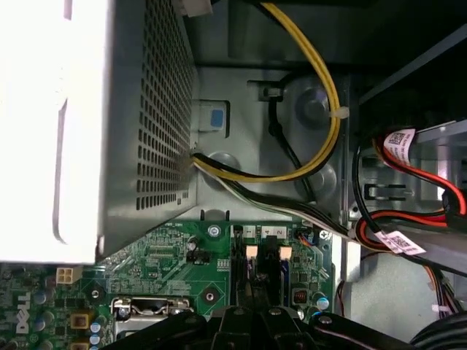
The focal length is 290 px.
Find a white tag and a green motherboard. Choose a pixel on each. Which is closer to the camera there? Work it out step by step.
White tag: pixel (398, 141), depth ≈ 13.7 cm
Green motherboard: pixel (74, 308), depth ≈ 18.7 cm
Comparison: 13.7 < 18.7
Closer to the camera: white tag
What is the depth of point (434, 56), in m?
0.125
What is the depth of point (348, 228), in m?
0.196
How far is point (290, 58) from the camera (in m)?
0.188
